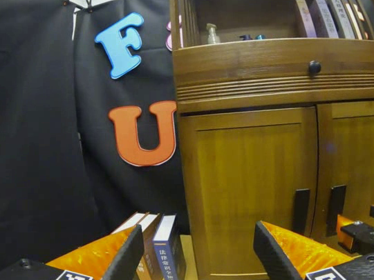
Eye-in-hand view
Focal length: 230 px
Q1. Where along the depth axis is the brown wooden shoe cabinet seen at (288, 86), counting from the camera (cm)? Number only.
A1. 37.1

Q2. Estimate the real-world distance between the brown wooden shoe cabinet seen at (288, 86) and the knob seen at (313, 66). (Unit: cm) Number only.
A2. 6.8

Q3. Can you estimate how far the handles seen at (301, 209) is from the bottle seen at (212, 34) (cm)? Number only.
A3. 65.9

